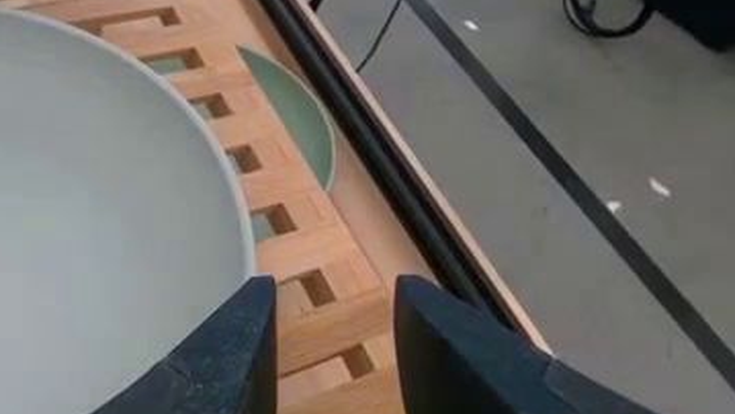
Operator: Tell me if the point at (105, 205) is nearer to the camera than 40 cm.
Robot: yes
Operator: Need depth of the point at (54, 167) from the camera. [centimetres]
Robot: 20.0 cm
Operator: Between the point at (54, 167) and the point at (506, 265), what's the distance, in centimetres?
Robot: 142.0 cm
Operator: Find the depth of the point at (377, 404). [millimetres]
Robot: 201 mm
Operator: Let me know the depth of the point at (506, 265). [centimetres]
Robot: 155.4 cm
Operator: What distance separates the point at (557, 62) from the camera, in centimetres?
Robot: 207.4 cm
